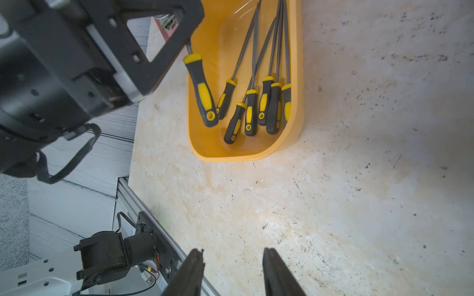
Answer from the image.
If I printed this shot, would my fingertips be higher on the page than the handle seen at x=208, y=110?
No.
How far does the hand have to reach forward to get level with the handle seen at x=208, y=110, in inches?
The along-axis distance from the fingertips to the handle seen at x=208, y=110 works out to 3.6 inches.
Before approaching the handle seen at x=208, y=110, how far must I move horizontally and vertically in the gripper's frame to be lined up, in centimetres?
Aligning the claw with the handle seen at x=208, y=110 in gripper coordinates takes 2.5 centimetres left and 5.3 centimetres up.
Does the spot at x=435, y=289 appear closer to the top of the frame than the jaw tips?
No.
